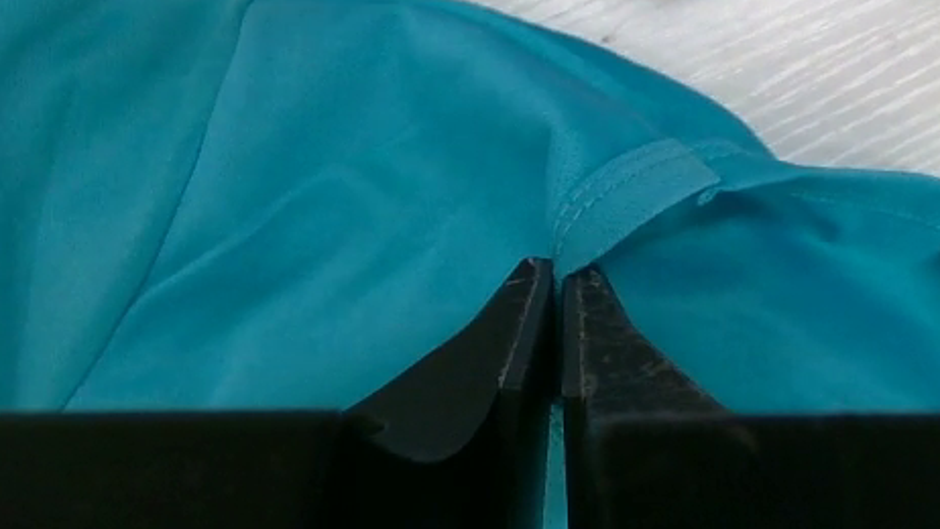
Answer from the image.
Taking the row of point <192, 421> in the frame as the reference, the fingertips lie above it.
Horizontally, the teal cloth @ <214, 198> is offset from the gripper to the left.
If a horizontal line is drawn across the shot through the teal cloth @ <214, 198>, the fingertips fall below it.
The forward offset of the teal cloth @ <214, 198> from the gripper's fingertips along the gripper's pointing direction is 4cm.
